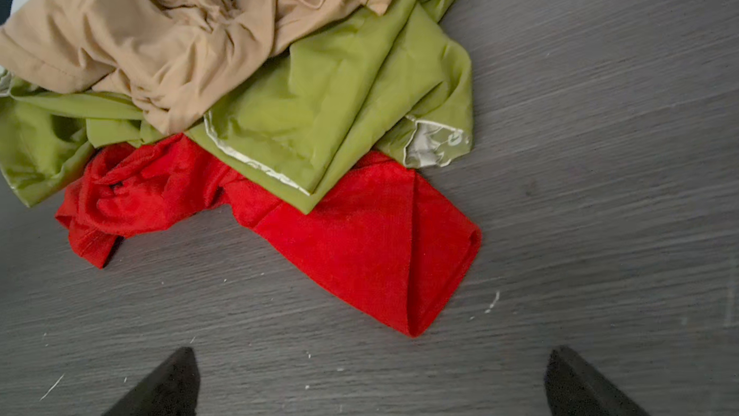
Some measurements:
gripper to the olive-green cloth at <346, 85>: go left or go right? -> left
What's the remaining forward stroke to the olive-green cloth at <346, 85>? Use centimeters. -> around 16.0 cm
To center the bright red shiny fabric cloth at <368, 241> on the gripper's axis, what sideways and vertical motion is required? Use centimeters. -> left 0.3 cm; down 4.8 cm
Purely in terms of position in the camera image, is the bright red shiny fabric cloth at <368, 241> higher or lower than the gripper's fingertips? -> higher
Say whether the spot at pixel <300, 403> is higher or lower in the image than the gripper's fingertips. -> lower
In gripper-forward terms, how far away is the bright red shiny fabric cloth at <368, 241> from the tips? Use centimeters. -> around 10.6 cm
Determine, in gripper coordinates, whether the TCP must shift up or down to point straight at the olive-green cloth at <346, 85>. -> up
